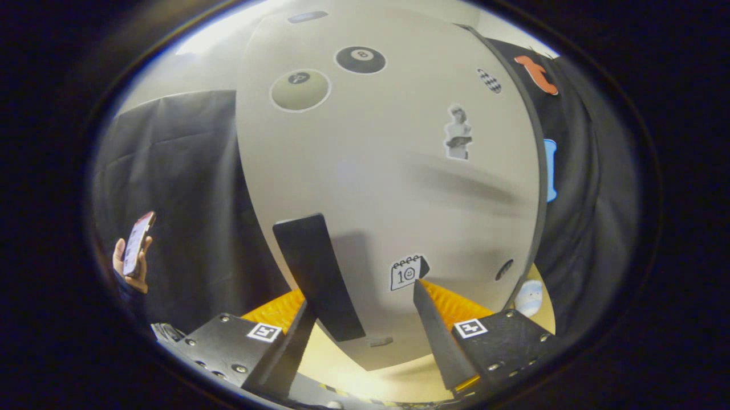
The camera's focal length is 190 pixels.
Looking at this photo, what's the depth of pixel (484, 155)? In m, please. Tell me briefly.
The camera sees pixel (484, 155) at a depth of 0.117 m.
